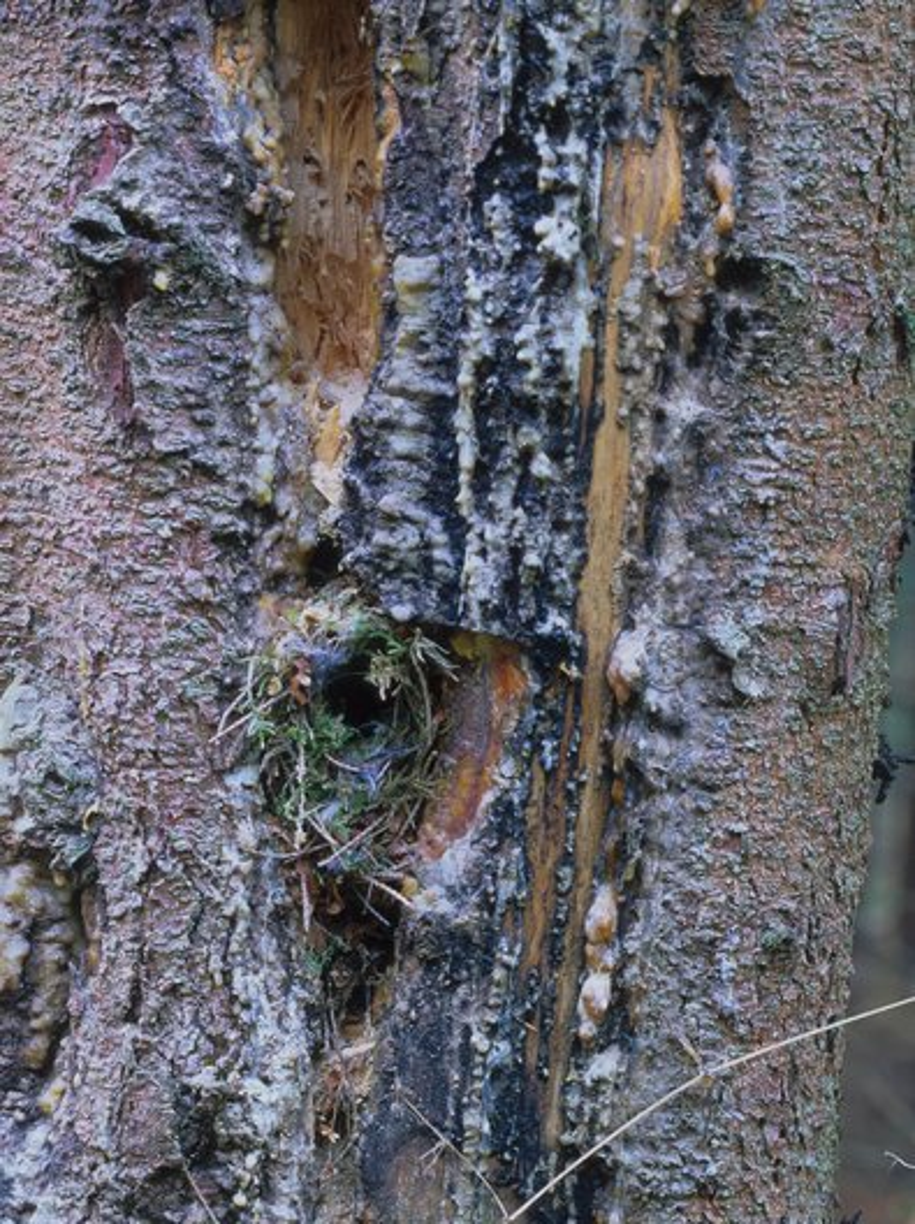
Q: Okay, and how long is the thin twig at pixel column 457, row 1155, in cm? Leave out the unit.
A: 6.8
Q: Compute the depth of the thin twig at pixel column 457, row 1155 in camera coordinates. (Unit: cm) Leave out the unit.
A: 82.1
